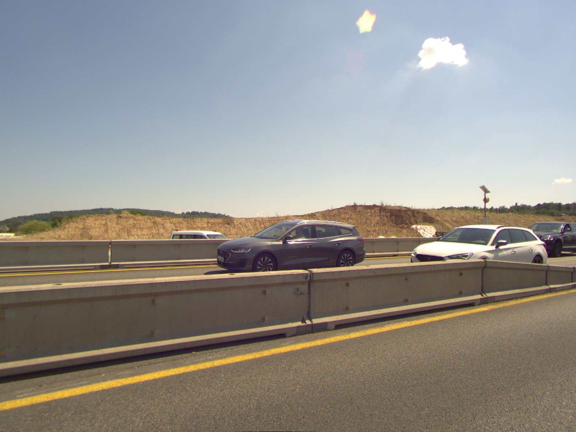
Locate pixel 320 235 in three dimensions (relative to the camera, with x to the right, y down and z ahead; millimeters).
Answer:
(954, 550, 10395)

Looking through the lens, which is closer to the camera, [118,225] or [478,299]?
[478,299]

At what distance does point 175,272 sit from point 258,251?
2.26m

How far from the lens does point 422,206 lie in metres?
67.4

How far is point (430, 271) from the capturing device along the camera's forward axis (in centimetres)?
616

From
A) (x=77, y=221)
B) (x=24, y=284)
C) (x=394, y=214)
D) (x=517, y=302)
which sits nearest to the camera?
(x=517, y=302)

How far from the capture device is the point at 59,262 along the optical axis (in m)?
9.55

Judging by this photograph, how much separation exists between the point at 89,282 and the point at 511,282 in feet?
29.6

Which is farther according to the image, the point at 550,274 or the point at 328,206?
the point at 328,206

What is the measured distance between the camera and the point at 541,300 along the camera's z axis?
23.0ft

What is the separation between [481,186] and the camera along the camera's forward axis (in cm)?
2186

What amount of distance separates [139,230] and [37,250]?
4416cm

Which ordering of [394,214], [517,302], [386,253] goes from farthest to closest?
[394,214] > [386,253] > [517,302]

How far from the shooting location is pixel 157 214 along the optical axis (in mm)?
55776

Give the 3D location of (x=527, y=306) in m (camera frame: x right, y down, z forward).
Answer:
(4.28, 1.56, 6.48)

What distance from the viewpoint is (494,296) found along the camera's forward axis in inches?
277

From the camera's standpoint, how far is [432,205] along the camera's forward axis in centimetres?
7227

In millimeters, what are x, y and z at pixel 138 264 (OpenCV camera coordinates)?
(-4504, 1411, 10462)

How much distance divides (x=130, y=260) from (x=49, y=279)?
8.79 feet

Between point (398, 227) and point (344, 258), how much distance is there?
53.6 meters

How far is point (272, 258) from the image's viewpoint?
366 inches

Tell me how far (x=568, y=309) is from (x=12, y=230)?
61873 mm

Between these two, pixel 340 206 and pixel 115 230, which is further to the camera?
pixel 340 206
